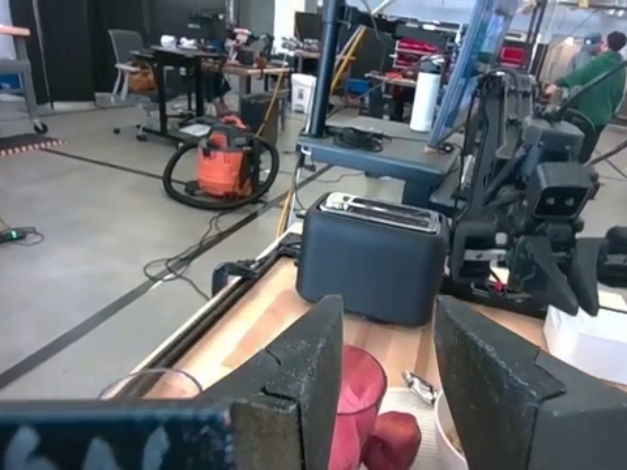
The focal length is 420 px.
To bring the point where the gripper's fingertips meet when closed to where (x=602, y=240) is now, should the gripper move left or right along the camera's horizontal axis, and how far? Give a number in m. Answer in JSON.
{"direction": "right", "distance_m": 0.254}

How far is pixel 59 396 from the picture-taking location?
1.627 m

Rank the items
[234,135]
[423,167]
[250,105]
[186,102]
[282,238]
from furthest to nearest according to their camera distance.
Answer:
1. [186,102]
2. [250,105]
3. [234,135]
4. [423,167]
5. [282,238]

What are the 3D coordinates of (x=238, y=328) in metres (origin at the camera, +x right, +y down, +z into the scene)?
(-0.117, 0.148, 0.683)

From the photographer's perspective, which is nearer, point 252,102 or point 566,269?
point 566,269

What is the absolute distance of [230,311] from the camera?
721mm

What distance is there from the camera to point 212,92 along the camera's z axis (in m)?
5.016

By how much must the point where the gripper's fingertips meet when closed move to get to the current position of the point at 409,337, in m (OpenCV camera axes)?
(0.140, 0.149, 0.579)

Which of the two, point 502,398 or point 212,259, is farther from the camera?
point 212,259

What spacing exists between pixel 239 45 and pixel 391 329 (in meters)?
4.927

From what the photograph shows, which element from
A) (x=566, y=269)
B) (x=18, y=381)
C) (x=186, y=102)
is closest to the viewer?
(x=566, y=269)

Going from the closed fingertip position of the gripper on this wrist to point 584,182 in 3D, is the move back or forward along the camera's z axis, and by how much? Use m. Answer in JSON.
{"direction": "forward", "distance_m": 0.251}

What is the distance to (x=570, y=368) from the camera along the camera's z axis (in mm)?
64

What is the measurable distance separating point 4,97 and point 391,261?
5.387 meters

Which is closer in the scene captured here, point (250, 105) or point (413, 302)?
point (413, 302)

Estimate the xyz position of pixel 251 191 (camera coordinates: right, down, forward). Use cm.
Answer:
(-48.3, -34.7, 343.1)

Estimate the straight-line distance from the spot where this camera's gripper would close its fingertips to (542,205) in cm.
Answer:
33.6

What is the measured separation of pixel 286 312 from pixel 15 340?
169.9 cm

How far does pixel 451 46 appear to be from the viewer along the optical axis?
1.217 m

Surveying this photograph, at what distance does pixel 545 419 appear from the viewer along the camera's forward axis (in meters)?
0.054

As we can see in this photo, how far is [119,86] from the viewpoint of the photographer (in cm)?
480.7

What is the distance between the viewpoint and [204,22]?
4411 millimetres

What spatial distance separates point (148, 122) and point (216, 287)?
185.61 inches

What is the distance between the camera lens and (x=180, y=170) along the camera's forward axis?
3827mm

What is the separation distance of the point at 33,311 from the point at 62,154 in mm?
2534

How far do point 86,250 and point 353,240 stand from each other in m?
2.384

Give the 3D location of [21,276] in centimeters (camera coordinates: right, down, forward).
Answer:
(-150.5, 21.4, 231.6)
